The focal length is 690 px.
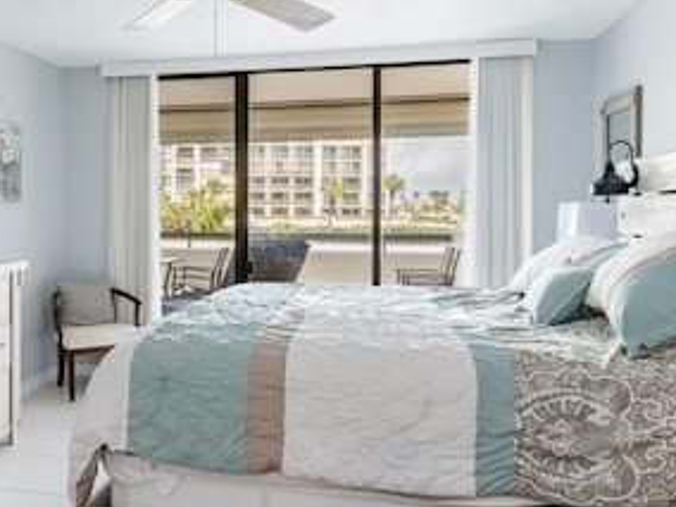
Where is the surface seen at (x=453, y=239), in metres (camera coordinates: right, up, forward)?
(0.81, 0.12, 5.50)

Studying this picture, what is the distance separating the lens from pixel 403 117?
539 centimetres

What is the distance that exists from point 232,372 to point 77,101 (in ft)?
12.9

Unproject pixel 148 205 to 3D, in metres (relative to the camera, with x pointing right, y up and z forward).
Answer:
(-1.48, 0.37, 5.14)

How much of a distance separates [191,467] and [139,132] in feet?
12.1

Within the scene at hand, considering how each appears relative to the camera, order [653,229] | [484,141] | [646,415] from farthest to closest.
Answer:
[484,141], [653,229], [646,415]

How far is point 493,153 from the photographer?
5.00 m

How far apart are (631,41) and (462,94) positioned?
136cm

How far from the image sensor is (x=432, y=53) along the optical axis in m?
4.96

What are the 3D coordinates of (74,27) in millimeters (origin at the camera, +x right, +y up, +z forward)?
(-1635, 1413, 3976)

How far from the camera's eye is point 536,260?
341cm

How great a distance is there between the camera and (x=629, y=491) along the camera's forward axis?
1.95 metres

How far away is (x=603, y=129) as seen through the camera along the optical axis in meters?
4.78

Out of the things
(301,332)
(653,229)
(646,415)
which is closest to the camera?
(646,415)

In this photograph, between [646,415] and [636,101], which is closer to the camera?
[646,415]

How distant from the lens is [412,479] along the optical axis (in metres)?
1.95

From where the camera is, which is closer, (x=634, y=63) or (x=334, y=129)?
(x=634, y=63)

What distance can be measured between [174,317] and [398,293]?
4.52 feet

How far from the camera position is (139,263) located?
16.9 ft

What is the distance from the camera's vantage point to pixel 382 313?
2.92m

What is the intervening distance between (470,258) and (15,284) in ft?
10.0

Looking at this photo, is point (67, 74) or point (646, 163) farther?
point (67, 74)

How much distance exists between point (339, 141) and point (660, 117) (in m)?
2.32
